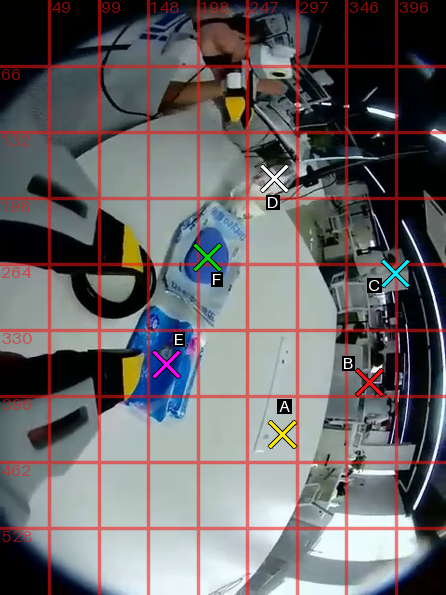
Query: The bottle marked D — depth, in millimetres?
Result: Maybe 326 mm.
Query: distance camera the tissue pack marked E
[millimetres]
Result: It's roughly 223 mm from the lens.
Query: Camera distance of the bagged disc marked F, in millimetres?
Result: Maybe 311 mm.
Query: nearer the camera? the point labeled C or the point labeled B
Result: It's the point labeled B.
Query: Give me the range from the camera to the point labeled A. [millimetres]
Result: The camera is 456 mm from the point labeled A.
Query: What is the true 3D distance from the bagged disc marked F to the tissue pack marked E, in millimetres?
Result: Roughly 180 mm.
